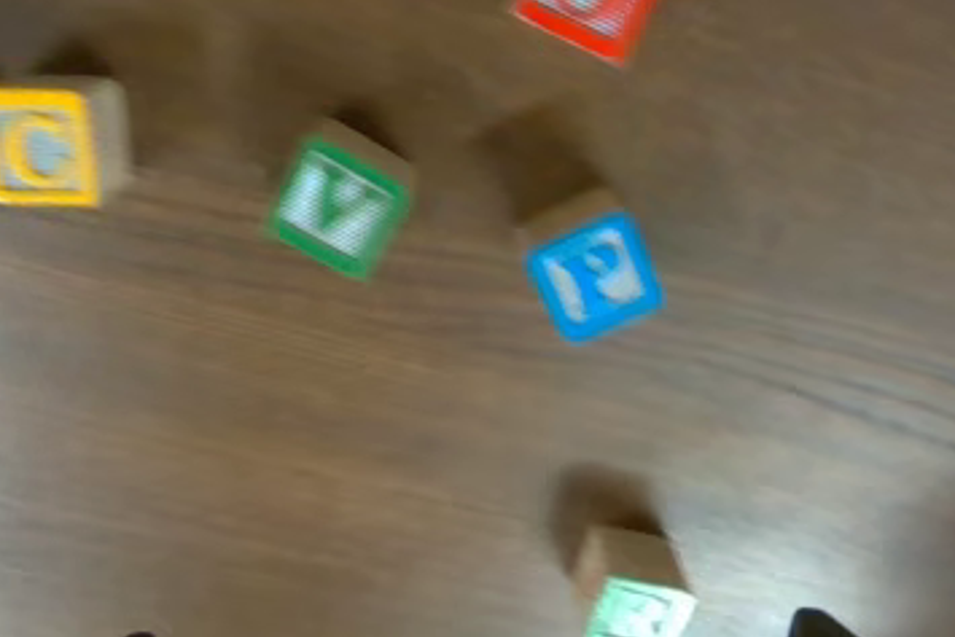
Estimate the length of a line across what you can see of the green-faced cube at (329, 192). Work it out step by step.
Physical span ≈ 3.2 cm
Endpoints: (291, 171), (397, 229)
Span in the image = √((397 − 291)² + (229 − 171)²) = 121 px
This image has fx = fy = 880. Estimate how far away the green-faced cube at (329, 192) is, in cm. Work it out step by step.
Depth = focal length × physical span / span in the image = 880 × 3.2 / 121 = 23.3 cm
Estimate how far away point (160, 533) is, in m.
0.319
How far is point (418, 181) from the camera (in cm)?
26.5
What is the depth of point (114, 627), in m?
0.338
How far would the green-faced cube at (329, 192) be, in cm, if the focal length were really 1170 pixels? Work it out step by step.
Depth = focal length × physical span / span in the image = 1170 × 3.2 / 121 = 30.9 cm
